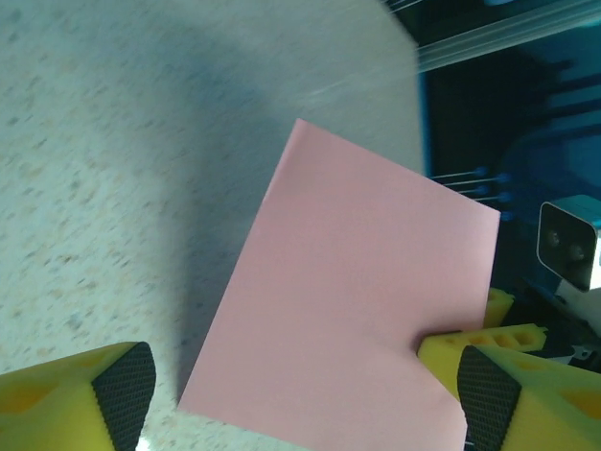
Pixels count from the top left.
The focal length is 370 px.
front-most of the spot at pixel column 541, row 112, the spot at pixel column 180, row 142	The spot at pixel column 180, row 142.
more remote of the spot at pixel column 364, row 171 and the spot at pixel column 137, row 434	The spot at pixel column 364, row 171.
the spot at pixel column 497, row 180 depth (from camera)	725 mm.
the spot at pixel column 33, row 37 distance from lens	184 mm.
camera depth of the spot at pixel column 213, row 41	286 mm.
